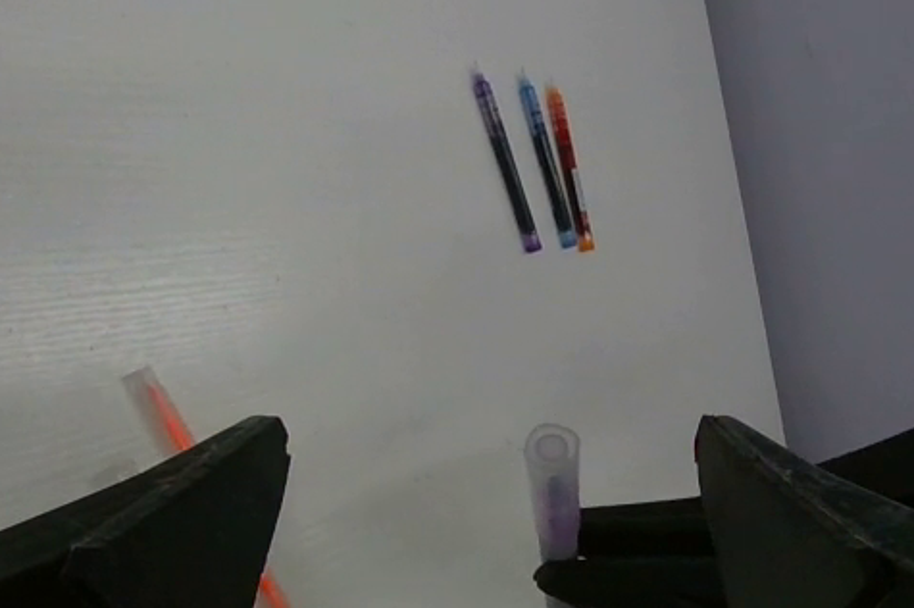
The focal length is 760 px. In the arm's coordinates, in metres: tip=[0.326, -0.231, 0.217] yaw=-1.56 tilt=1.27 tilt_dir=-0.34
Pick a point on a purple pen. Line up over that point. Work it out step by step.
Purple pen: at (482, 89)
Where the gripper would land: (107, 473)
Error right in the picture ~ 0.186 m
Error up in the picture ~ 0.241 m
Picture right, in the arm's axes = (cos(yaw), sin(yaw)) = (cos(-1.56), sin(-1.56)) = (0.011, -1.000)
Picture up, in the arm's axes = (-sin(yaw), cos(yaw)) = (1.000, 0.011)
Move = error right * picture right + error up * picture up = 0.186 * (0.011, -1.000) + 0.241 * (1.000, 0.011) = (0.243, -0.183) m
New position = tip + move = (0.326, -0.231) + (0.243, -0.183) = (0.569, -0.414) m
Distance to move = sqrt(0.243**2 + (-0.183)**2) = 0.304 m
Lined up before moving (within 0.02 m)? 0.304 >= 0.02, so no
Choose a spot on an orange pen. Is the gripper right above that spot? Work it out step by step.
Orange pen: at (143, 383)
Where the gripper would land: (107, 473)
Error right in the picture ~ 0.008 m
Error up in the picture ~ 0.036 m
Picture right, in the arm's axes = (cos(yaw), sin(yaw)) = (cos(-1.56), sin(-1.56)) = (0.011, -1.000)
Picture up, in the arm's axes = (-sin(yaw), cos(yaw)) = (1.000, 0.011)
Move = error right * picture right + error up * picture up = 0.008 * (0.011, -1.000) + 0.036 * (1.000, 0.011) = (0.036, -0.008) m
New position = tip + move = (0.326, -0.231) + (0.036, -0.008) = (0.362, -0.239) m
Distance to move = sqrt(0.036**2 + (-0.008)**2) = 0.037 m
Lined up (within 0.02 m)? 0.037 >= 0.02, so no
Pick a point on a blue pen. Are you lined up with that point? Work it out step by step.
Blue pen: at (528, 99)
Where the gripper would land: (107, 473)
Error right in the picture ~ 0.230 m
Error up in the picture ~ 0.254 m
Picture right, in the arm's axes = (cos(yaw), sin(yaw)) = (cos(-1.56), sin(-1.56)) = (0.011, -1.000)
Picture up, in the arm's axes = (-sin(yaw), cos(yaw)) = (1.000, 0.011)
Move = error right * picture right + error up * picture up = 0.230 * (0.011, -1.000) + 0.254 * (1.000, 0.011) = (0.257, -0.227) m
New position = tip + move = (0.326, -0.231) + (0.257, -0.227) = (0.583, -0.458) m
Distance to move = sqrt(0.257**2 + (-0.227)**2) = 0.343 m
Lined up (within 0.02 m)? 0.343 >= 0.02, so no
